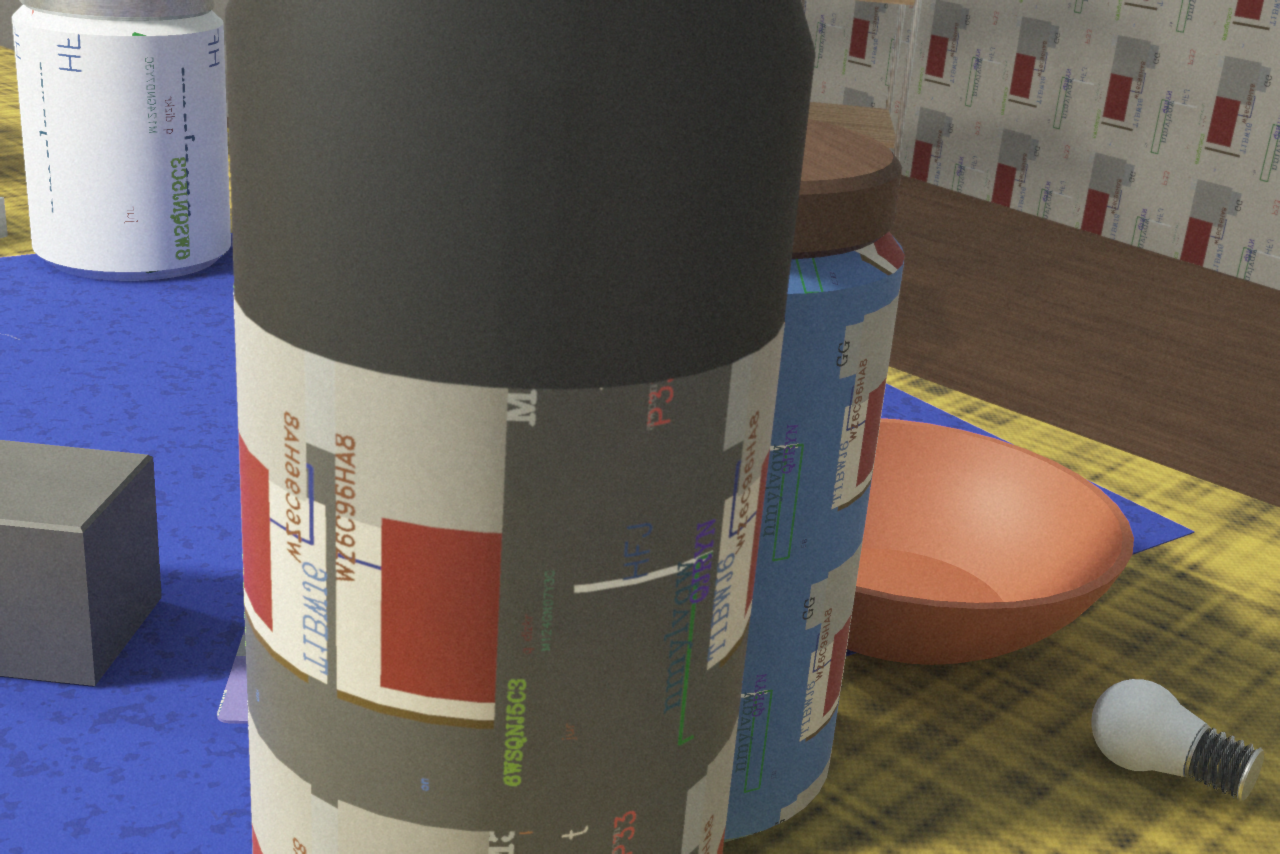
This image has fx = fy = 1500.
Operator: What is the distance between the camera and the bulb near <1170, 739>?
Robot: 14.2 inches.
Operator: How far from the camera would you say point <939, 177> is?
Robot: 150.4 inches.
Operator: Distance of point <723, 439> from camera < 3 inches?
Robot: No.
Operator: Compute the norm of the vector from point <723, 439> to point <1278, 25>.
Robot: 128.3 inches.
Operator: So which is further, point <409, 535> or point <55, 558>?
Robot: Point <55, 558>.
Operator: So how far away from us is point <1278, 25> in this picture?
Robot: 120.8 inches.
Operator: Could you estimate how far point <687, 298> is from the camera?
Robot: 7.1 inches.
